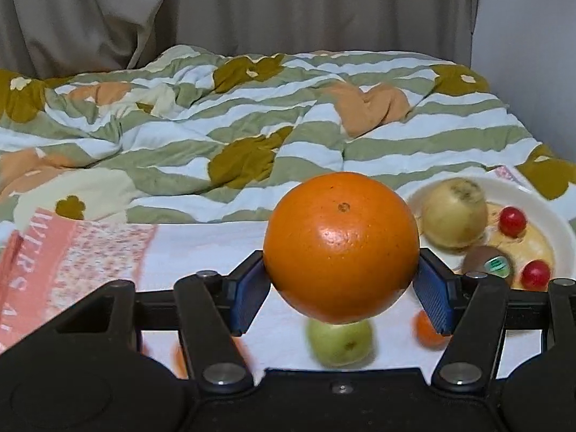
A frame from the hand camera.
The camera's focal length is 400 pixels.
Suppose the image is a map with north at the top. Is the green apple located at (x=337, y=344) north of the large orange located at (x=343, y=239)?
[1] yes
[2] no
2
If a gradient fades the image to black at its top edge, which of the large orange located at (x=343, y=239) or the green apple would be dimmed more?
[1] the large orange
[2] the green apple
1
